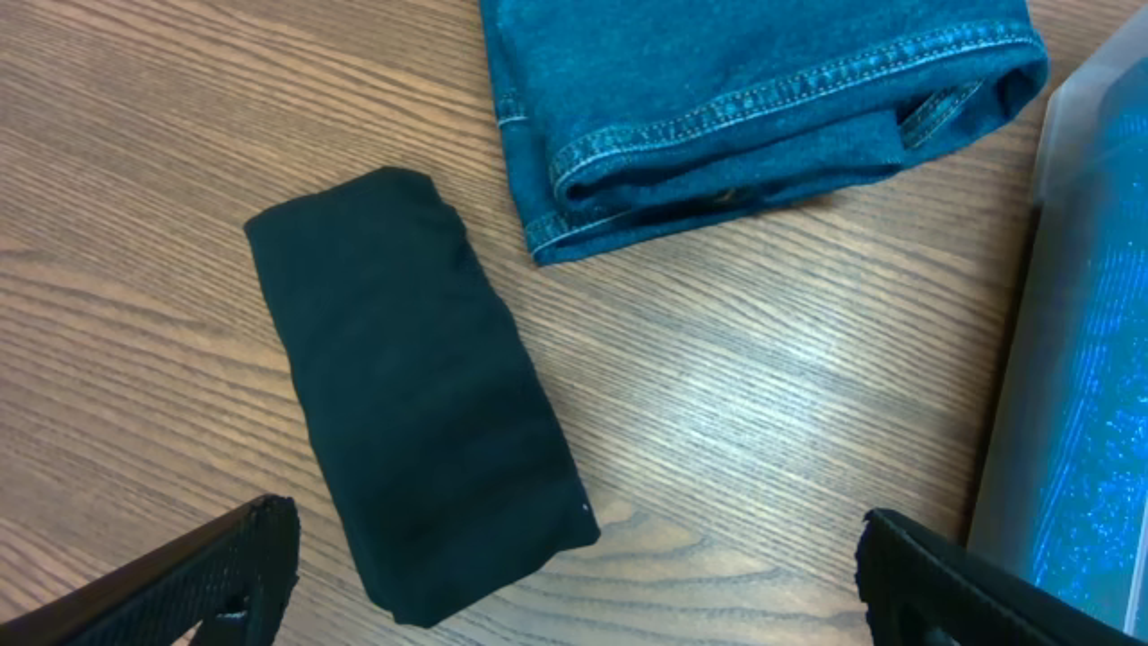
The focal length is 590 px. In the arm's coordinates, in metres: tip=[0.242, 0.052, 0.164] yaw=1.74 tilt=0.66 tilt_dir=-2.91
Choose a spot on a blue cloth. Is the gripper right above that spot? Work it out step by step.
Blue cloth: at (695, 110)
Spot straight below the gripper: (592, 477)
Gap right in the picture ≈ 0.041 m
Gap up in the picture ≈ 0.137 m
Picture right, in the arm's axes = (cos(yaw), sin(yaw)) = (cos(1.74), sin(1.74)) = (-0.168, 0.986)
Picture up, in the arm's axes = (-sin(yaw), cos(yaw)) = (-0.986, -0.168)
Move = gap right × picture right + gap up × picture up = 0.041 × (-0.168, 0.986) + 0.137 × (-0.986, -0.168) = (-0.142, 0.017) m
New position = tip + move = (0.242, 0.052) + (-0.142, 0.017) = (0.100, 0.069) m
Length of the move = √((-0.142)² + 0.017²) = 0.143 m
Lined up (within 0.02 m)? 0.143 ≥ 0.02, so no
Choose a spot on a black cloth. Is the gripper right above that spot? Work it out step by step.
Black cloth: at (433, 424)
Spot straight below the gripper: (592, 477)
Gap right in the picture ≈ -0.065 m
Gap up in the picture ≈ 0.022 m
Picture right, in the arm's axes = (cos(yaw), sin(yaw)) = (cos(1.74), sin(1.74)) = (-0.168, 0.986)
Picture up, in the arm's axes = (-sin(yaw), cos(yaw)) = (-0.986, -0.168)
Move = gap right × picture right + gap up × picture up = -0.065 × (-0.168, 0.986) + 0.022 × (-0.986, -0.168) = (-0.011, -0.068) m
New position = tip + move = (0.242, 0.052) + (-0.011, -0.068) = (0.231, -0.016) m
Length of the move = √((-0.011)² + (-0.068)²) = 0.069 m
Lined up (within 0.02 m)? 0.069 ≥ 0.02, so no
